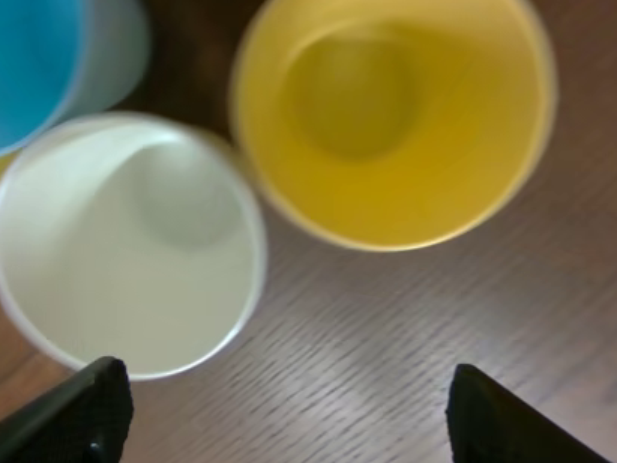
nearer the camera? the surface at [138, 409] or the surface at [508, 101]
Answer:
surface at [508, 101]
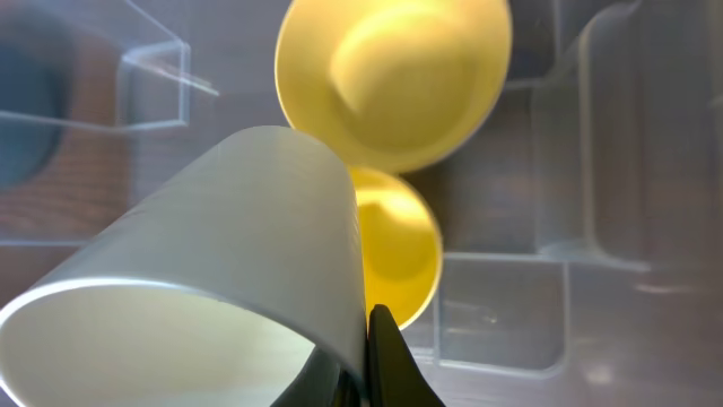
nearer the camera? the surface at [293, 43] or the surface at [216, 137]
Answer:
surface at [293, 43]
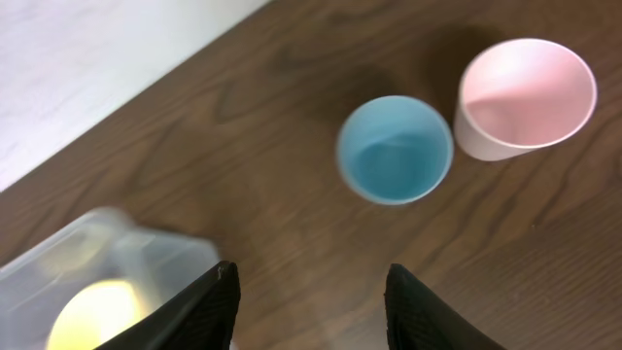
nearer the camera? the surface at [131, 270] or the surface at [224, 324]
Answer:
surface at [224, 324]
